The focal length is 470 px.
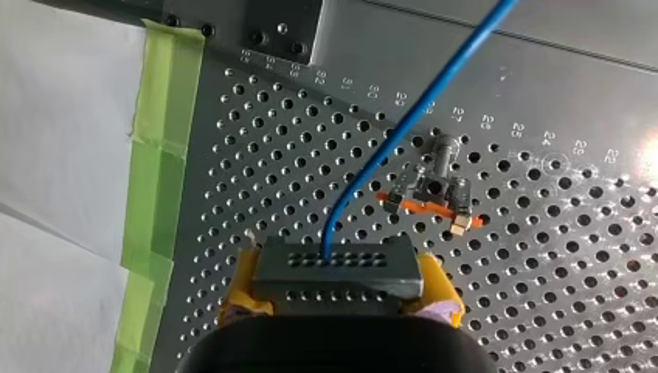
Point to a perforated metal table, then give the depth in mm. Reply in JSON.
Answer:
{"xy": [543, 257], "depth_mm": 327}

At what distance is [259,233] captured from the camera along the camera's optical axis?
1.254ft

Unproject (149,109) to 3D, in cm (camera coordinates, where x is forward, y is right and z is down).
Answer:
(38.1, -14.7, -7.3)

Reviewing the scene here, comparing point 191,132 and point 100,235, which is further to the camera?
point 100,235

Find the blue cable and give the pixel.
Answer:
[404,129]

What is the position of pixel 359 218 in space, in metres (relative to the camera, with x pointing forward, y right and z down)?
(0.356, 0.022, 0.014)

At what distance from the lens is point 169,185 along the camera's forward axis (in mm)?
394

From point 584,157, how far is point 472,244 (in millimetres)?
93

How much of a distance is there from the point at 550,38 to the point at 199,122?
0.26 meters

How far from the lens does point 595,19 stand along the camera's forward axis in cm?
28.4

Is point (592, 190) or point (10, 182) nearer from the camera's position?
point (592, 190)

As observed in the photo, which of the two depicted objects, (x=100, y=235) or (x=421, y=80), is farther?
(x=100, y=235)

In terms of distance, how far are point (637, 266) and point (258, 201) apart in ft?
0.90

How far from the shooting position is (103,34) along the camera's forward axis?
14.84 inches

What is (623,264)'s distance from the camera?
31.5cm

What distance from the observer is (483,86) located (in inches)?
12.21

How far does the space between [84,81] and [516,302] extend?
385 millimetres

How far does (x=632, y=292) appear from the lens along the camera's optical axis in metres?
0.32

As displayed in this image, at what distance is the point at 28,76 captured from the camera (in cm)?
40.8
